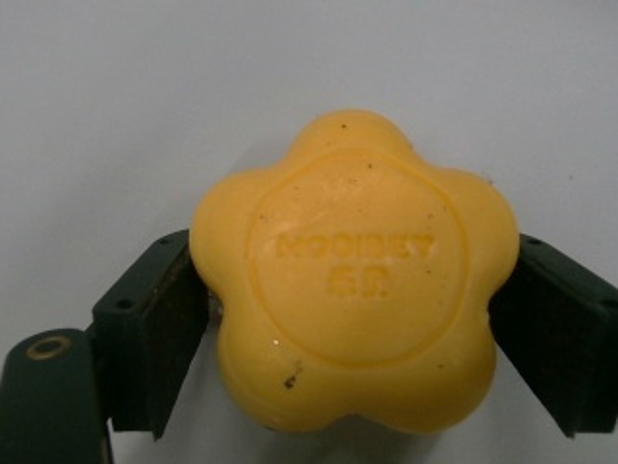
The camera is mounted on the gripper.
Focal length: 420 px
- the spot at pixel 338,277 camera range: 6.7 cm.
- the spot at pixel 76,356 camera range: 6.2 cm.
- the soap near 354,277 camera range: 6.7 cm.
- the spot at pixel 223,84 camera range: 12.3 cm.
